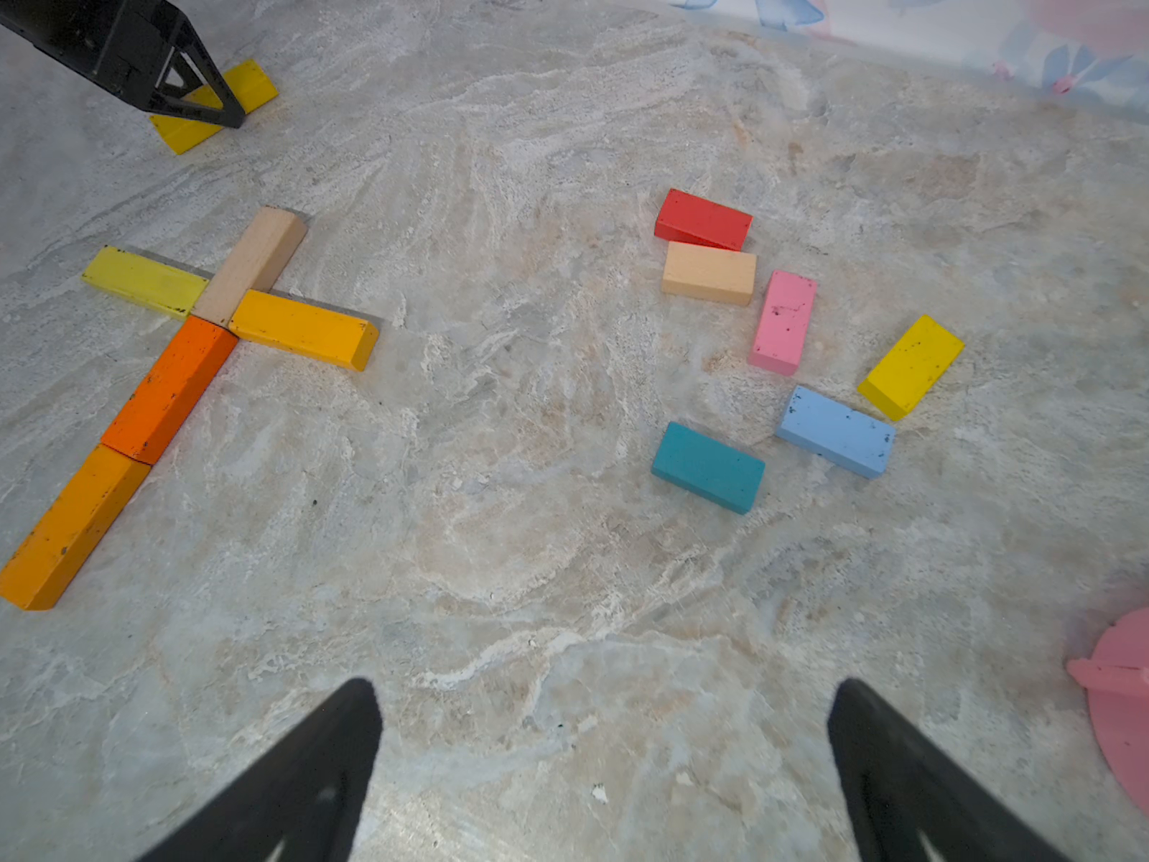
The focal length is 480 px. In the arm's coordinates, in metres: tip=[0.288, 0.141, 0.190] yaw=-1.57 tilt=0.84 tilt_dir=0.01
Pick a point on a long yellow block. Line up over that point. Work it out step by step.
Long yellow block: at (38, 572)
Spot straight below the gripper: (616, 662)
Gap right in the picture ≈ -0.321 m
Gap up in the picture ≈ 0.040 m
Picture right, in the arm's axes = (cos(yaw), sin(yaw)) = (cos(-1.57), sin(-1.57)) = (0.001, -1.000)
Picture up, in the arm's axes = (-sin(yaw), cos(yaw)) = (1.000, 0.001)
Move = gap right * picture right + gap up * picture up = -0.321 * (0.001, -1.000) + 0.040 * (1.000, 0.001) = (0.040, 0.321) m
Goal = tip + move = (0.288, 0.141) + (0.040, 0.321) = (0.328, 0.462) m
Length of the move = sqrt(0.040^2 + 0.321^2) = 0.323 m
Lined up before the move (within 0.02 m)? 0.323 >= 0.02, so no
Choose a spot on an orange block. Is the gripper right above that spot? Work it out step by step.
Orange block: at (153, 414)
Spot straight below the gripper: (616, 662)
Gap right in the picture ≈ -0.284 m
Gap up in the picture ≈ 0.127 m
Picture right, in the arm's axes = (cos(yaw), sin(yaw)) = (cos(-1.57), sin(-1.57)) = (0.001, -1.000)
Picture up, in the arm's axes = (-sin(yaw), cos(yaw)) = (1.000, 0.001)
Move = gap right * picture right + gap up * picture up = -0.284 * (0.001, -1.000) + 0.127 * (1.000, 0.001) = (0.127, 0.284) m
Goal = tip + move = (0.288, 0.141) + (0.127, 0.284) = (0.415, 0.425) m
Length of the move = sqrt(0.127^2 + 0.284^2) = 0.311 m
Lined up (within 0.02 m)? 0.311 >= 0.02, so no
